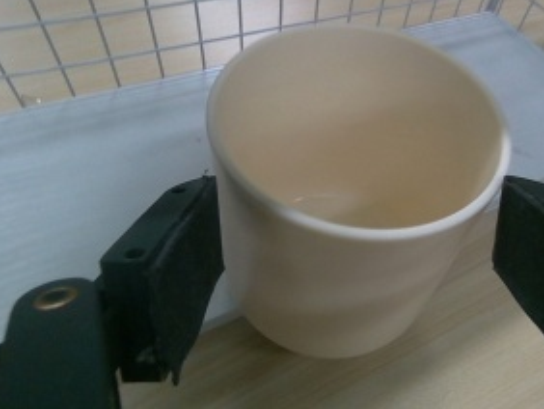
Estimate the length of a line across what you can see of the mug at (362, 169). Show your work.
Physical span ≈ 11.1 cm
Opposite edges: (344, 25), (385, 344)
Span in pixels = √((385 - 344)² + (344 - 25)²) = 322 px
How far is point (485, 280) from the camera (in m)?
0.204
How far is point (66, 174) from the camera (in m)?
0.201
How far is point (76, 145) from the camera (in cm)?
21.2
